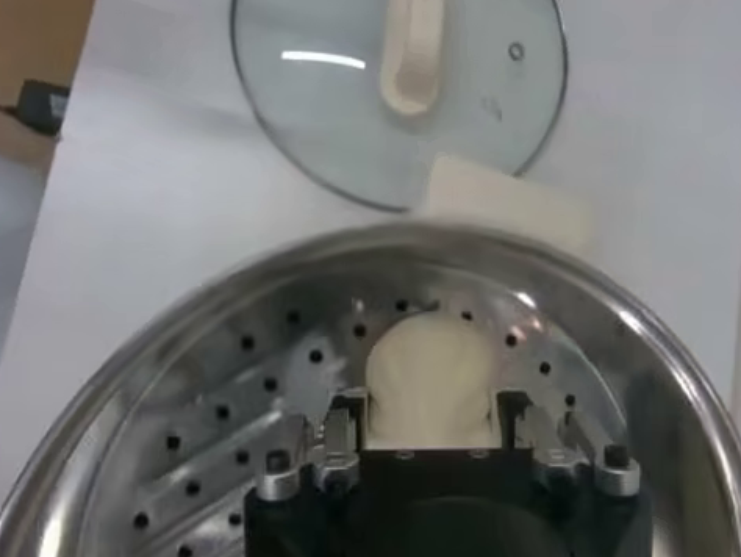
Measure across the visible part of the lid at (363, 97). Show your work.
Real size ≈ 26.8 cm
Opposite edges: (249, 97), (562, 97)
Apparent size = 562 − 249 = 313 px
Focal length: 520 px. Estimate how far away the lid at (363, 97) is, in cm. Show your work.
Depth = focal length × real size / apparent size = 520 × 26.8 / 313 = 44.5 cm
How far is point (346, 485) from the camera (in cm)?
14.8
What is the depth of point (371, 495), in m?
0.146
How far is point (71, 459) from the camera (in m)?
0.227
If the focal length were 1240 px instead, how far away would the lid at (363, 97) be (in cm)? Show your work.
Depth = focal length × real size / apparent size = 1240 × 26.8 / 313 = 106.2 cm
